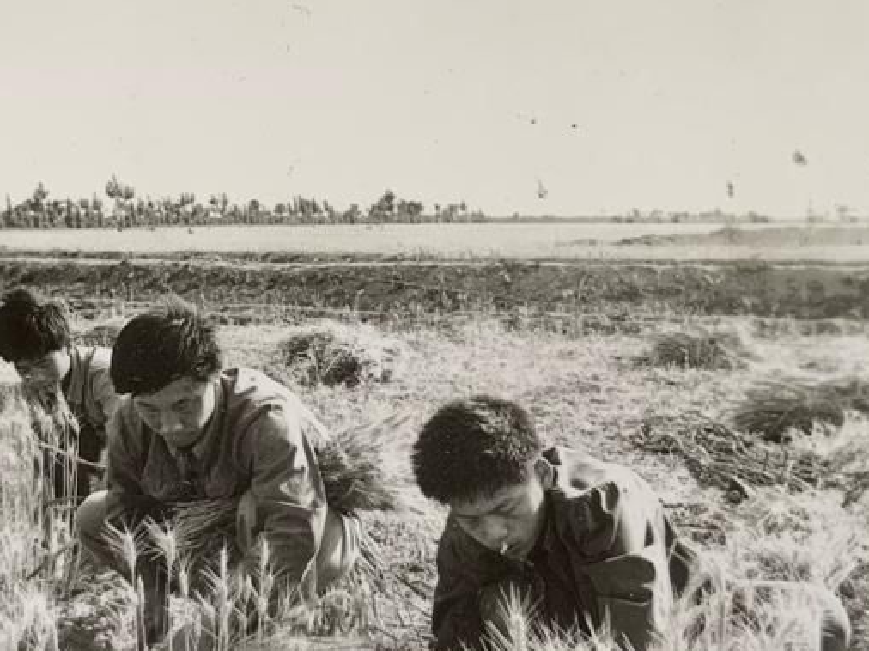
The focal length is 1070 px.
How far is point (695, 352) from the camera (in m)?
2.91
